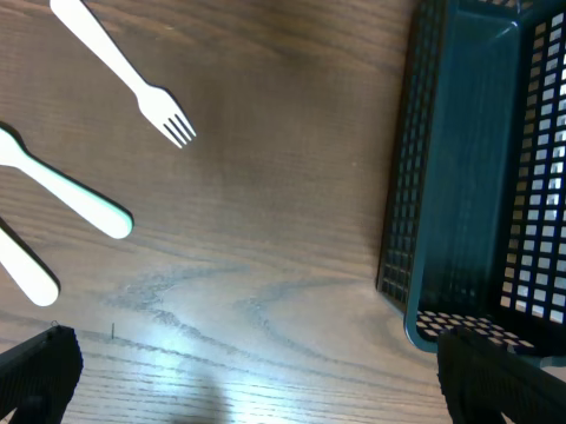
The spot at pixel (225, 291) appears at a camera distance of thirteen inches.
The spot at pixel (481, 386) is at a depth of three inches.
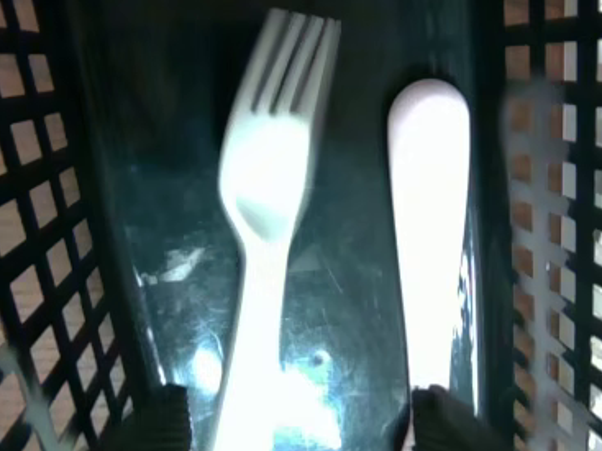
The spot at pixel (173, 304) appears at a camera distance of six inches.
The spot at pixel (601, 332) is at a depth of five inches.
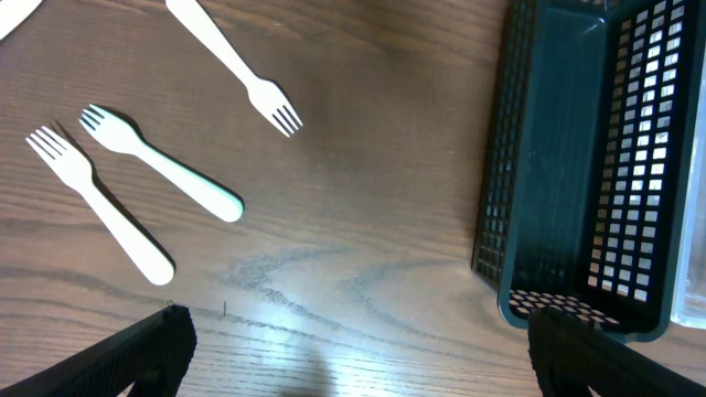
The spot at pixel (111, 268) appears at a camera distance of twelve inches.
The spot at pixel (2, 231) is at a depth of twelve inches.
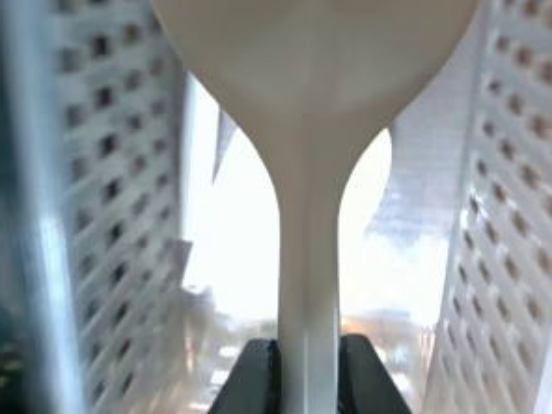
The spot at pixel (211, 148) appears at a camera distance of eight inches.
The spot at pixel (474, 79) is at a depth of eight inches.
